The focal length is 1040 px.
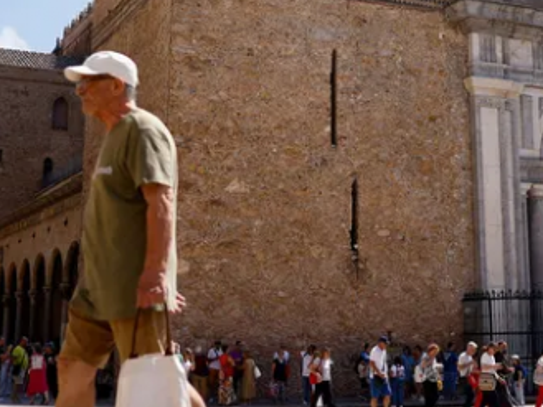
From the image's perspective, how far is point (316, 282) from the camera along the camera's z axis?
16212 mm

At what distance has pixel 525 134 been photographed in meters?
18.0

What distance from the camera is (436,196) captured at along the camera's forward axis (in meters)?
17.2

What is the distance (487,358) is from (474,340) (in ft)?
9.73

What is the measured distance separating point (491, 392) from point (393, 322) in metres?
2.87

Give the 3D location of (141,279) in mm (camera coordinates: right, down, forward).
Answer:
(-466, 270, 3838)

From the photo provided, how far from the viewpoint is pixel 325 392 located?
14.8m

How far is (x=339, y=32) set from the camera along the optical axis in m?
17.1

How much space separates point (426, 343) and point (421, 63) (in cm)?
472

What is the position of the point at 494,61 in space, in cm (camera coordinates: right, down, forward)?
(393, -250, 1798)

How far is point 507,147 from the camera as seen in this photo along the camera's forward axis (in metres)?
17.7

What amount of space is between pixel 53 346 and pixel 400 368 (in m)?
9.50

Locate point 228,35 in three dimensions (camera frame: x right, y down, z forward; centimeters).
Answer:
(-67, -266, 1639)

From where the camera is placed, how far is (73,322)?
4.11 metres

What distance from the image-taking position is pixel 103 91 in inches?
169

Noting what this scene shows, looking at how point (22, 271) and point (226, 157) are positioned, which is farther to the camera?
point (22, 271)

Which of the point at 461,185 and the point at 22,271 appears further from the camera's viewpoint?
the point at 22,271

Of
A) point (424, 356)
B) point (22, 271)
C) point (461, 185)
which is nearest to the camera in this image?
point (424, 356)

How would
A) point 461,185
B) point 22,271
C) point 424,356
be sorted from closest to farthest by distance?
1. point 424,356
2. point 461,185
3. point 22,271

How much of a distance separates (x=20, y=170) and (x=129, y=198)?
34.7 meters

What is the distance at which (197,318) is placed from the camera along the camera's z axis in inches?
609

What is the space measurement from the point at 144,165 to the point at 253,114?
12463mm
